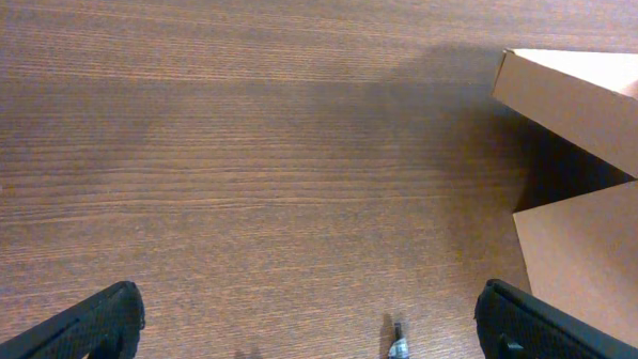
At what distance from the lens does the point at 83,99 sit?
24.9 centimetres

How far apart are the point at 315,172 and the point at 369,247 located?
0.225ft

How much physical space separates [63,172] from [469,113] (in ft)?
1.061

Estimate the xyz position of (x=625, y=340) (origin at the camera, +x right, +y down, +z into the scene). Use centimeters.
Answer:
(18.8, 9.9, 21.4)

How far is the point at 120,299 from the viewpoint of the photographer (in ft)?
0.278

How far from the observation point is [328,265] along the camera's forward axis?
0.246 m

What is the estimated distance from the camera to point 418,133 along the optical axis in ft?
0.967

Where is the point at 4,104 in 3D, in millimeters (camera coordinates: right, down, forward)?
(-220, -53, 237)

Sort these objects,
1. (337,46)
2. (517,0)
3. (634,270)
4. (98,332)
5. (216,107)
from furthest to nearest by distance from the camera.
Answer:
(517,0) > (337,46) > (216,107) > (634,270) > (98,332)

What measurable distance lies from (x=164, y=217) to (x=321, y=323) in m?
0.128

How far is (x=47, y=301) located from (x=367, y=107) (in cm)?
26.0

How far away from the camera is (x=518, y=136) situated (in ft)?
1.032

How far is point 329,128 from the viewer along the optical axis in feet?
0.919

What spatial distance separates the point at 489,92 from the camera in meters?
0.323

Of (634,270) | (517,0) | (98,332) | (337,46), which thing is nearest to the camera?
(98,332)

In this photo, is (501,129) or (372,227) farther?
(501,129)

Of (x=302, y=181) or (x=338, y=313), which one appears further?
(x=302, y=181)

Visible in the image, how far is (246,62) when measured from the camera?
0.931 ft

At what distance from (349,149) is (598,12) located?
0.353 metres

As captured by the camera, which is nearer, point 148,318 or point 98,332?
point 98,332

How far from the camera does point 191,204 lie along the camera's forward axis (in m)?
0.241

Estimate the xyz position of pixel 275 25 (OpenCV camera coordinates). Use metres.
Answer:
(-0.038, -0.135, 0.301)
